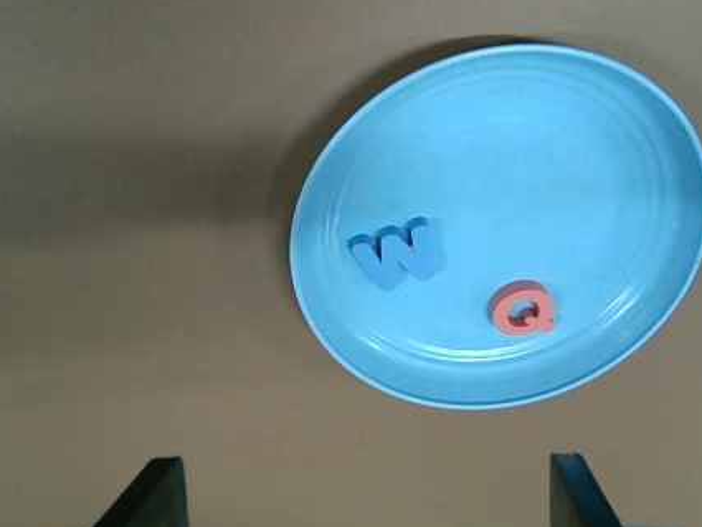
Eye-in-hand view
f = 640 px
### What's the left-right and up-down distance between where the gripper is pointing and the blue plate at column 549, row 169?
8 centimeters to the right; 7 centimeters up

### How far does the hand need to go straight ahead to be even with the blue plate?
Approx. 15 centimeters

